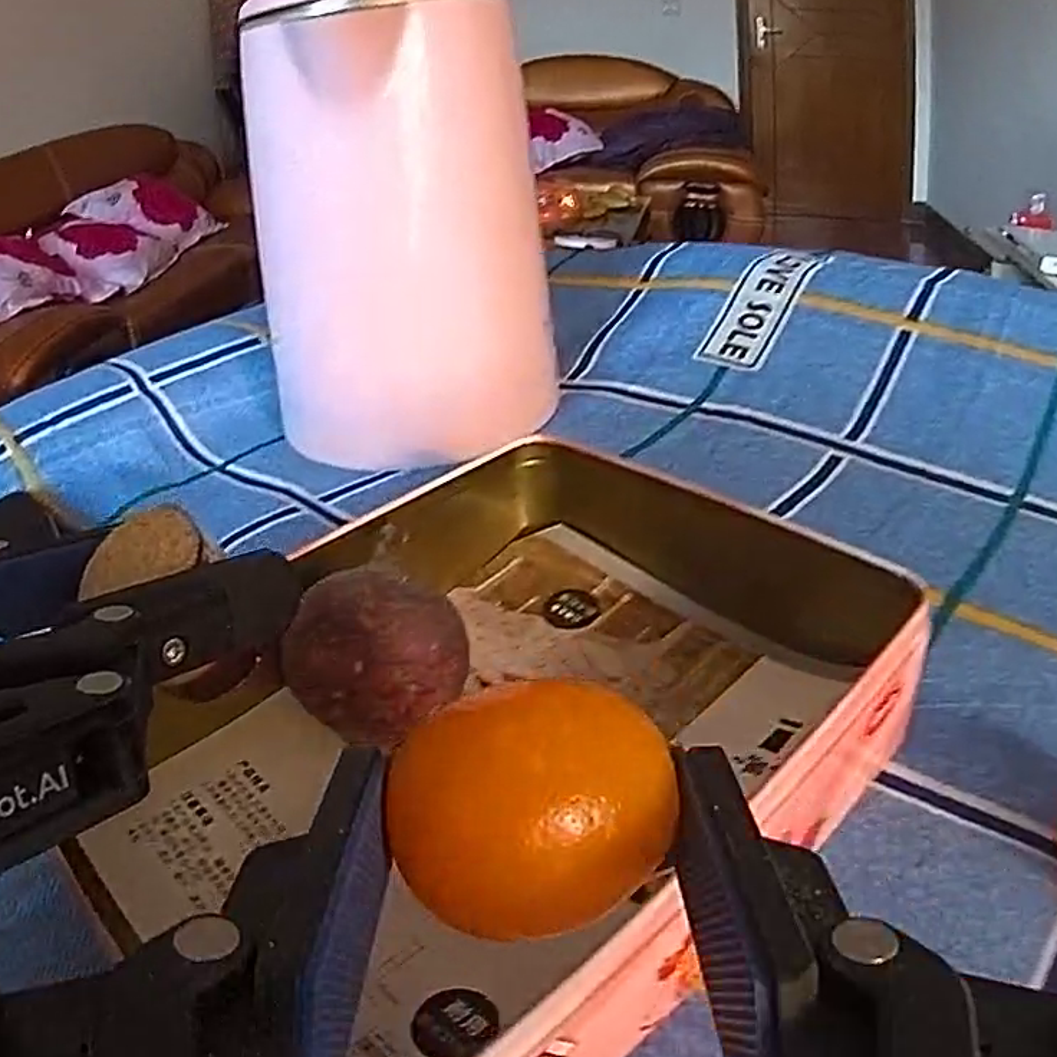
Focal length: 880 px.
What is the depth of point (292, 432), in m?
0.414
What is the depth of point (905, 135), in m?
3.816
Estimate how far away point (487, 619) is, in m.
0.288
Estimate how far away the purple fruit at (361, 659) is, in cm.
23.3
